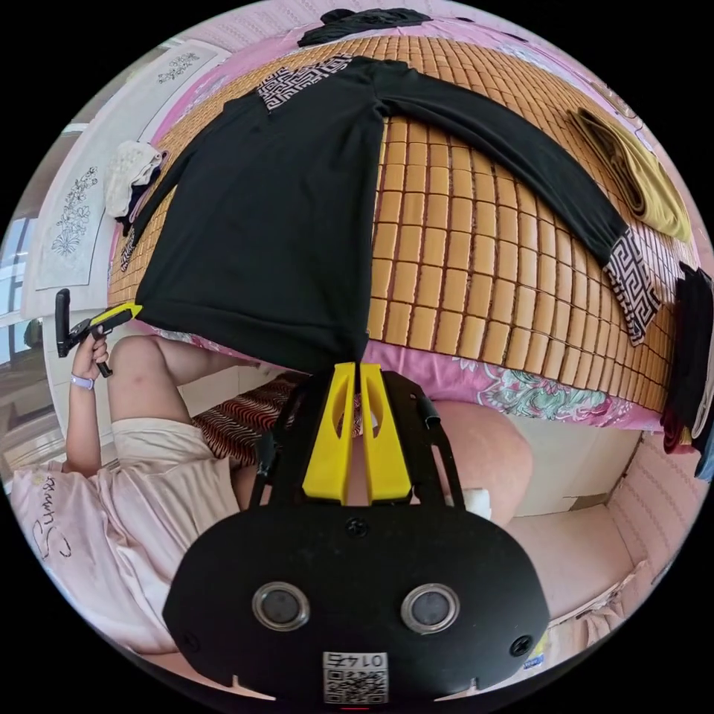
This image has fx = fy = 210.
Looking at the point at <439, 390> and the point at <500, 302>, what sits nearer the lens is the point at <500, 302>.
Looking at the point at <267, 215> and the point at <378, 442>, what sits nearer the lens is the point at <378, 442>.
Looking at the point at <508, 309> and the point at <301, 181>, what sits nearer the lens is the point at <508, 309>.
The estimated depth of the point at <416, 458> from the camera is 6.7 centimetres.
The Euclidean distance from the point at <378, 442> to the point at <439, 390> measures 14.5 centimetres.
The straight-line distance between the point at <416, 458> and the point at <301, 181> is 26.8 centimetres.
